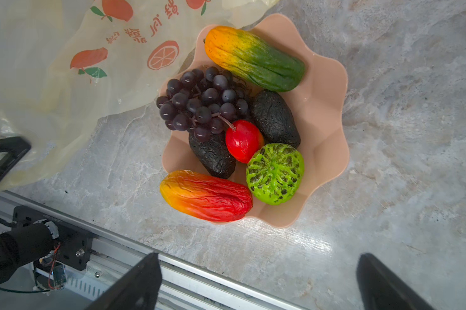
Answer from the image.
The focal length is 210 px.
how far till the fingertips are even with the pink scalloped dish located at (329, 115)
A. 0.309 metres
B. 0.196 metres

B

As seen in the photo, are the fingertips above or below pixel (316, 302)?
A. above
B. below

A

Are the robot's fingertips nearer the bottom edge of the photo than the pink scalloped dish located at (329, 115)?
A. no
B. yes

B

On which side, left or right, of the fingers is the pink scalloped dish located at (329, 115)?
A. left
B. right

B

